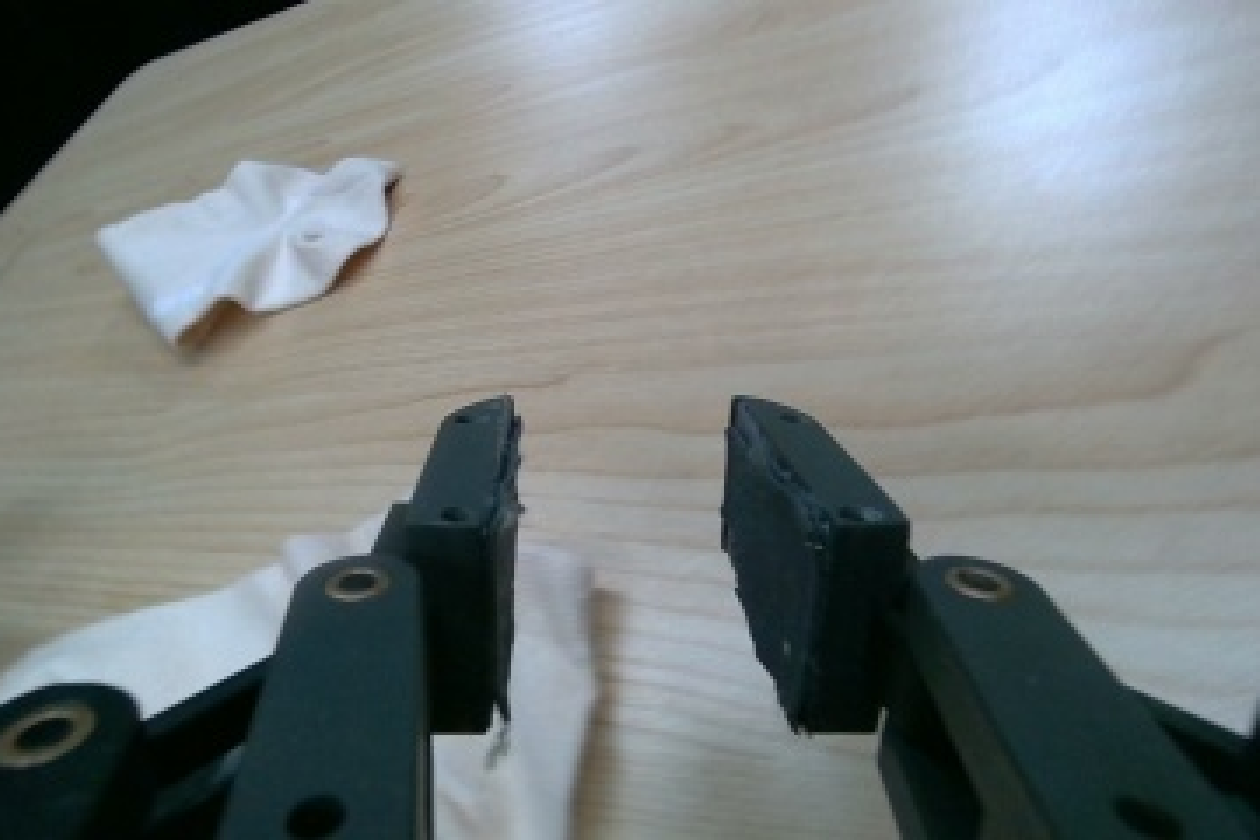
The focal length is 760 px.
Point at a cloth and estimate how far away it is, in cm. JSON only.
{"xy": [246, 246], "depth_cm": 29.1}
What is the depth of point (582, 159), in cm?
25.7
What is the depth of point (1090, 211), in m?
0.164
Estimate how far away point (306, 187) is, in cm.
31.6
